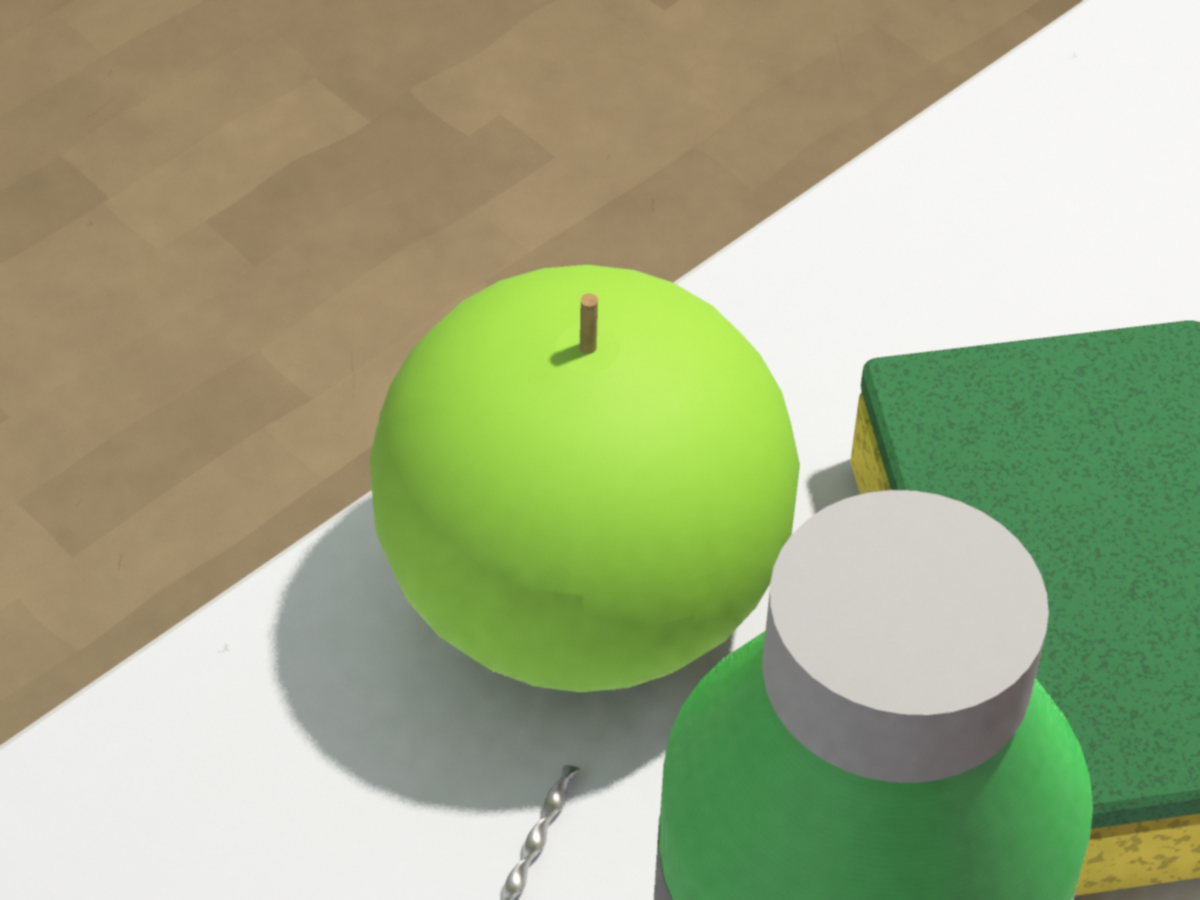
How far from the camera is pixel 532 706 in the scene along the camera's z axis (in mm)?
458

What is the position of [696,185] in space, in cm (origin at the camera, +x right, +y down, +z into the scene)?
(5.8, -15.9, 180.6)

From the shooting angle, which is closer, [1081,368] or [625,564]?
[625,564]

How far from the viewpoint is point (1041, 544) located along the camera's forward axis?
1.471ft

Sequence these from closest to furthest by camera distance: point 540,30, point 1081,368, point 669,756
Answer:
1. point 669,756
2. point 1081,368
3. point 540,30

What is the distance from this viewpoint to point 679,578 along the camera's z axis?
1.390 ft

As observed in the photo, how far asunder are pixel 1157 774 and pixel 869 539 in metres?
0.113

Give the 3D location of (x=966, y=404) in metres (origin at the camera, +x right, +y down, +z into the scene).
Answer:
(0.057, -0.007, 0.465)

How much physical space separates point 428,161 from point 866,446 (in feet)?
4.459

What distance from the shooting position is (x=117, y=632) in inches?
62.54

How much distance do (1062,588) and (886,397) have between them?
0.044 metres

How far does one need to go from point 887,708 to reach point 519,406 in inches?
4.73

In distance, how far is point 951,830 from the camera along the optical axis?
32.9 cm

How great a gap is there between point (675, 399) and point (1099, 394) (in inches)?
3.16

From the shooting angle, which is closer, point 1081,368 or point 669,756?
point 669,756

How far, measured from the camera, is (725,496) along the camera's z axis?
424mm

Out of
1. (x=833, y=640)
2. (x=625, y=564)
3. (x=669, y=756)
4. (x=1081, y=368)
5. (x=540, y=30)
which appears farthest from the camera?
(x=540, y=30)

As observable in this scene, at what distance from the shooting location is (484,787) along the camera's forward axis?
0.449 m

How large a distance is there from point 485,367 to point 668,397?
1.05 inches

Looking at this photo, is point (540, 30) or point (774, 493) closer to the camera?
point (774, 493)

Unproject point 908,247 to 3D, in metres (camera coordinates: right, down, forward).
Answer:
(0.054, -0.035, 0.521)

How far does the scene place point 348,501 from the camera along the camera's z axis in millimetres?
1648

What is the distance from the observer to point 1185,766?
0.424m
